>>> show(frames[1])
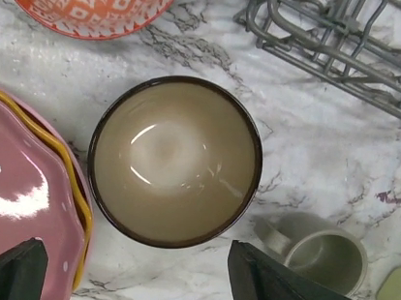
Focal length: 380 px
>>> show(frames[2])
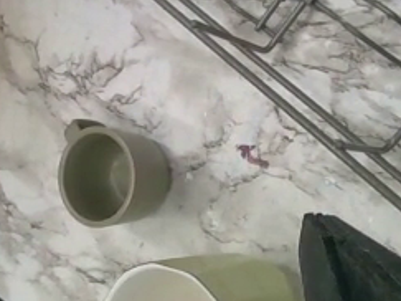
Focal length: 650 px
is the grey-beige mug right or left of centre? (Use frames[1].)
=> right
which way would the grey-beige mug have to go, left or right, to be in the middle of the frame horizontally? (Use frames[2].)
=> right
